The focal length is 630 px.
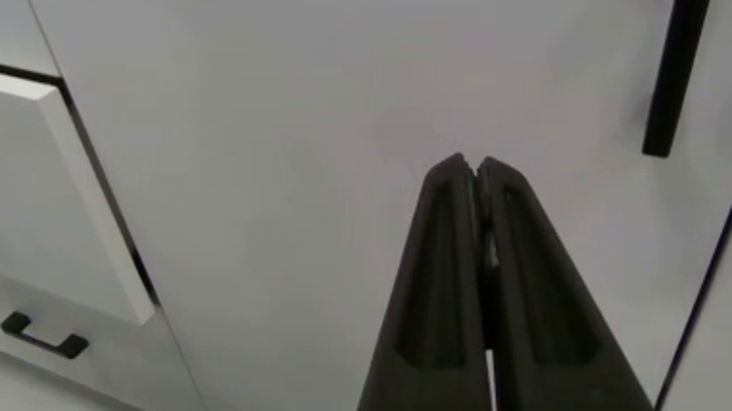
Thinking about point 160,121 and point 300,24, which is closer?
point 300,24

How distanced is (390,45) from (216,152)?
0.493 feet

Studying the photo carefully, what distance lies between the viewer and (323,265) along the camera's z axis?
0.412 m

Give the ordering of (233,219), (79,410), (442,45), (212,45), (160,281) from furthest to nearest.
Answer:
(79,410) → (160,281) → (233,219) → (212,45) → (442,45)

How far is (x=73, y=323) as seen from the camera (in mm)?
656

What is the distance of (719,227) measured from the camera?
264mm

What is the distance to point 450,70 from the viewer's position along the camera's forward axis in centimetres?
27.9

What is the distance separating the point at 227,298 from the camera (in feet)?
1.616

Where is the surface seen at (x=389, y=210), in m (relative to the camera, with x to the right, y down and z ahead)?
(0.014, 0.003, 0.355)

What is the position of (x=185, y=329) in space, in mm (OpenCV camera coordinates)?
(-153, 107, 557)

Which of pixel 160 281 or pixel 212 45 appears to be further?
pixel 160 281

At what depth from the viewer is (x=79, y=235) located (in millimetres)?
494

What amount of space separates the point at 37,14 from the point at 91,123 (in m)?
0.074

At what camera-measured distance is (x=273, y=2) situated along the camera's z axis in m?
0.302

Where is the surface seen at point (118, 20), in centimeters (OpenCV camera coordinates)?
(-13.5, -10.2, 35.7)

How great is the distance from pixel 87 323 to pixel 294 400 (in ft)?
0.768

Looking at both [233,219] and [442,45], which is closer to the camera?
[442,45]

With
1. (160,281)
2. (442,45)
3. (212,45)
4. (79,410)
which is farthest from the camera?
(79,410)

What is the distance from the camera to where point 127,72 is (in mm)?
381

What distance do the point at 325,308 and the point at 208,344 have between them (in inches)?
6.45

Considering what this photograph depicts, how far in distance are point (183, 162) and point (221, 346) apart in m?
0.203

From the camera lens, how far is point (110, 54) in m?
0.378

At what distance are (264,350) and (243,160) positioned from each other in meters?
0.200
